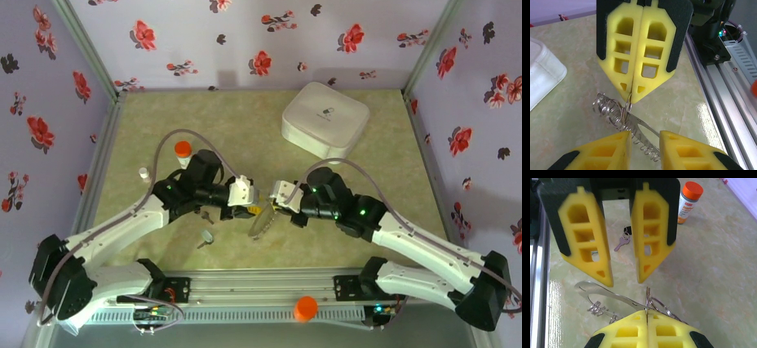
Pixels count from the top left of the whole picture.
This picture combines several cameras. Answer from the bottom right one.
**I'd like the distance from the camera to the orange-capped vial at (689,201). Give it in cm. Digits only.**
36.1

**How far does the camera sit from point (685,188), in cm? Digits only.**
35.0

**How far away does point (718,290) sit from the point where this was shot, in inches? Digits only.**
13.6

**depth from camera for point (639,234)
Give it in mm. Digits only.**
86

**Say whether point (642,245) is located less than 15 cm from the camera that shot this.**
Yes.

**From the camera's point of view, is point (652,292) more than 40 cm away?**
No.

